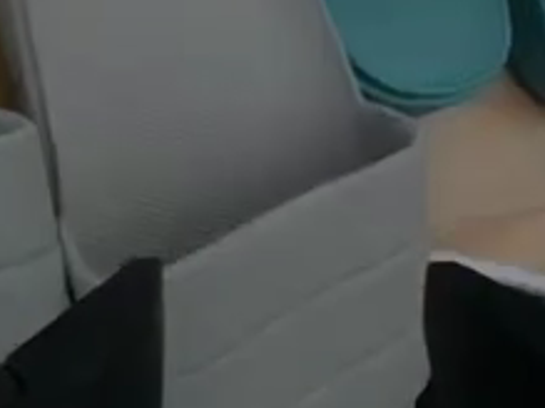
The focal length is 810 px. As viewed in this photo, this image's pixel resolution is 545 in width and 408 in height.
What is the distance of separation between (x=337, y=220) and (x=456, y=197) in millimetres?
107

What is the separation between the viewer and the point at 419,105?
0.251 m

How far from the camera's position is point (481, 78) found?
0.263 m

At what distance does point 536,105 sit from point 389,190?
131 mm

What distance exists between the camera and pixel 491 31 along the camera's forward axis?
0.885 ft

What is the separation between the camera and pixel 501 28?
273 millimetres

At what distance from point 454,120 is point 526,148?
37mm

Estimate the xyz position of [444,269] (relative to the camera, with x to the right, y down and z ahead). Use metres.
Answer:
(0.022, 0.008, 0.104)

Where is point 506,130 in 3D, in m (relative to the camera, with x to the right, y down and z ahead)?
(0.087, -0.028, 0.305)

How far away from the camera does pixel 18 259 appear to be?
0.533 feet

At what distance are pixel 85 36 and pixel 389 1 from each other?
96 millimetres

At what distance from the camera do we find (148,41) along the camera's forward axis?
20.8cm

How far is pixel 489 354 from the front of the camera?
0.088 meters

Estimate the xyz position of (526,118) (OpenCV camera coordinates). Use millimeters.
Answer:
(96, -33, 310)

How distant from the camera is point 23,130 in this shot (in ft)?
0.535

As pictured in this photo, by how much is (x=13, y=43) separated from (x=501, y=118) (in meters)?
0.186

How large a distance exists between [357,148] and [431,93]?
0.039m

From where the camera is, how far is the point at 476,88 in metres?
0.262
